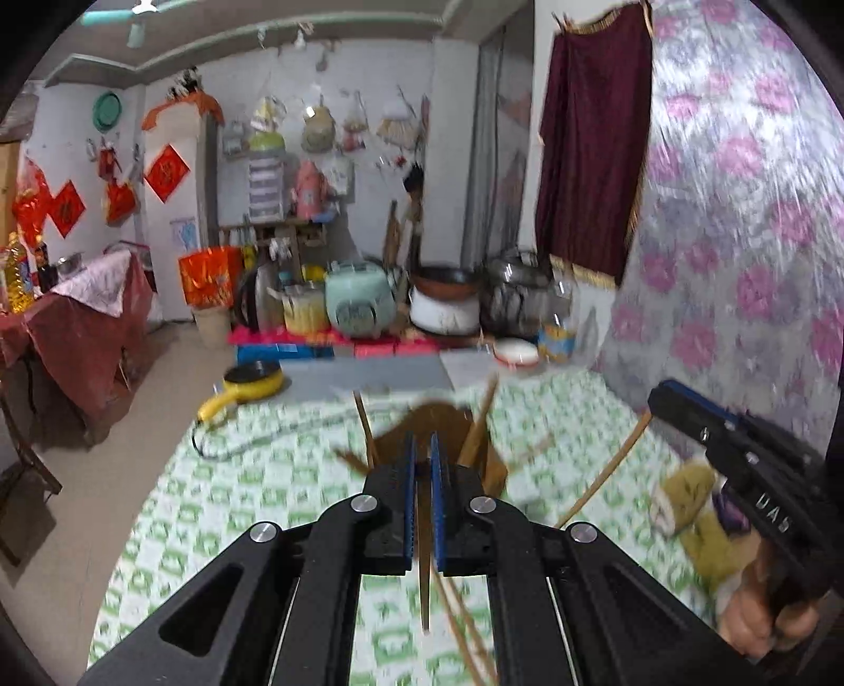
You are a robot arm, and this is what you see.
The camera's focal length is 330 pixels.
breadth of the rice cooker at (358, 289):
207 mm
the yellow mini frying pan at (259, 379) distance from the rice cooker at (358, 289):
385 mm
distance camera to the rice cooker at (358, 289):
900 mm
